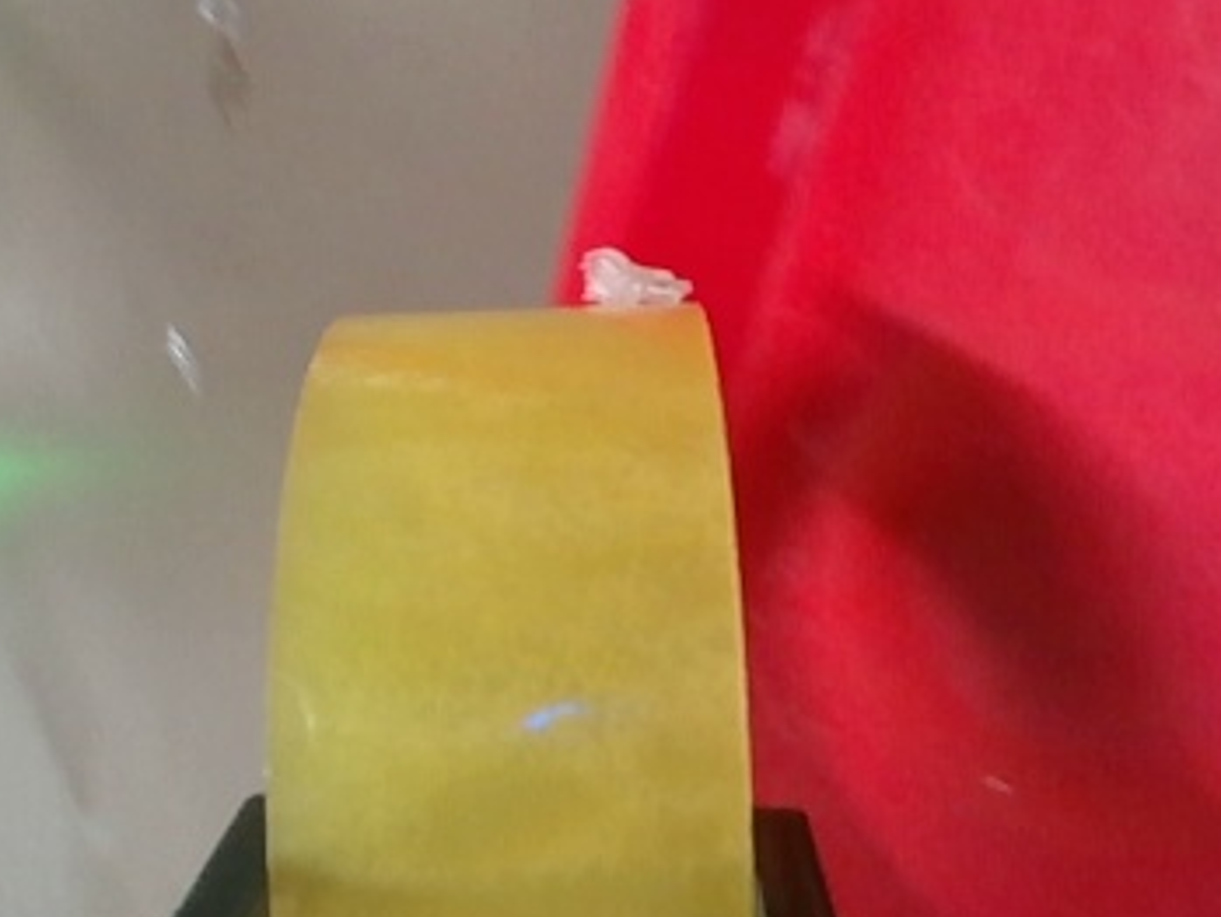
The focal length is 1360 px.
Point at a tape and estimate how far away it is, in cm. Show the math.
Position in the image: (512, 691)
Opposite edges: (271, 743), (743, 720)
Apparent size = √((743 - 271)² + (743 - 720)²) = 473 px
Physical size ≈ 4.5 cm
Depth = focal length × physical size / apparent size = 1360 × 4.5 / 473 = 12.9 cm
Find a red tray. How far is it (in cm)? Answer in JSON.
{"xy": [1170, 113], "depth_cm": 17.9}
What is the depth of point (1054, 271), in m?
0.196
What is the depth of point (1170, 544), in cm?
18.5
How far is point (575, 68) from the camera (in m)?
0.290
